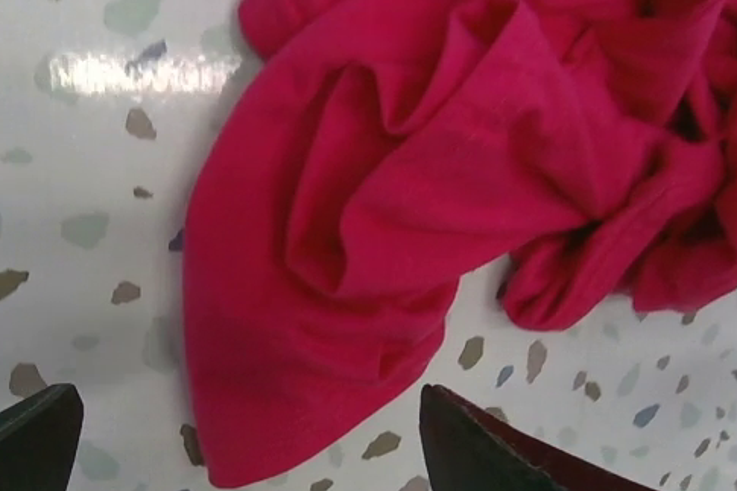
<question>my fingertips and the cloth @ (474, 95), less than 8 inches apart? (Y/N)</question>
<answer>Y.</answer>
